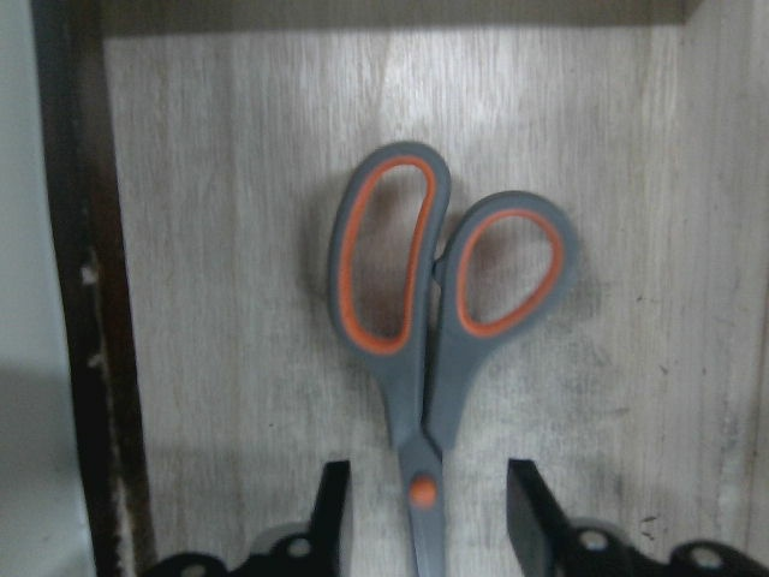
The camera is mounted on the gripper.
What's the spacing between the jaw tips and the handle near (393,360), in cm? 4.6
